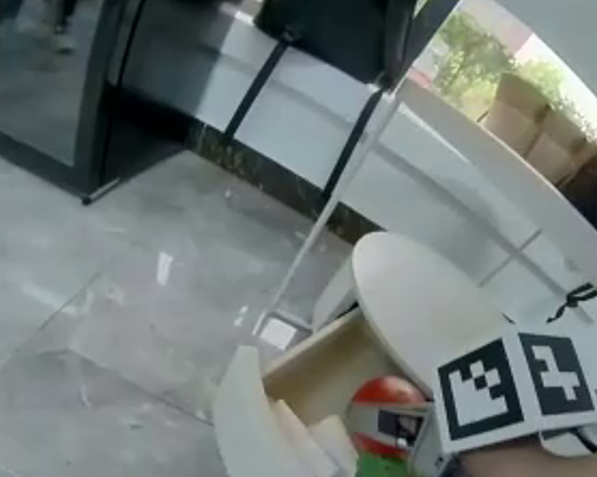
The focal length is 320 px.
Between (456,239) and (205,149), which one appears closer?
(456,239)

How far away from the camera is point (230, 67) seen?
924 mm

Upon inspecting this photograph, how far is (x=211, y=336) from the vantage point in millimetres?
551

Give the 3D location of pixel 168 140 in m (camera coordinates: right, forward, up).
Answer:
(-0.362, 0.945, 0.281)

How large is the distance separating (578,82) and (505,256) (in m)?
0.642

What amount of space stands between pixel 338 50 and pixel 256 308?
0.650m

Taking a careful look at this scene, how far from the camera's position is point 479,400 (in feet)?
0.495

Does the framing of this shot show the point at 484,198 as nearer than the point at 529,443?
No

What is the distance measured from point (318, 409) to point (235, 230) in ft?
1.775

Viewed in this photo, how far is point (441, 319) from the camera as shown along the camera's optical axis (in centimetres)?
52.6

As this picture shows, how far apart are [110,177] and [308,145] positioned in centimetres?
50.5

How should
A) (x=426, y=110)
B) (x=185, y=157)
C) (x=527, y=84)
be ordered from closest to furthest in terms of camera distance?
(x=426, y=110) → (x=527, y=84) → (x=185, y=157)

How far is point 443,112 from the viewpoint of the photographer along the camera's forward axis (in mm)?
289

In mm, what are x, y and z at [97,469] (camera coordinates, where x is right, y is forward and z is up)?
(-264, 316, -258)

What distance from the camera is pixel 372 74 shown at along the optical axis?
0.843m

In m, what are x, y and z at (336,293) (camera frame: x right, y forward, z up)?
(0.065, 0.568, -0.094)

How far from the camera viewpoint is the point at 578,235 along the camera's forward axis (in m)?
0.186

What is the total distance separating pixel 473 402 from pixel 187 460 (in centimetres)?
38.3

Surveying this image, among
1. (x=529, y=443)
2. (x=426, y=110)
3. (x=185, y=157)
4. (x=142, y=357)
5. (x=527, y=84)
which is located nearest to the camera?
(x=529, y=443)

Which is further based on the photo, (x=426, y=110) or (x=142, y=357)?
(x=142, y=357)

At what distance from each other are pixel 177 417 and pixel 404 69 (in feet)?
3.183

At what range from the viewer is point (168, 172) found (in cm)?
93.1

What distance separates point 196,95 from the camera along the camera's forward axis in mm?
988
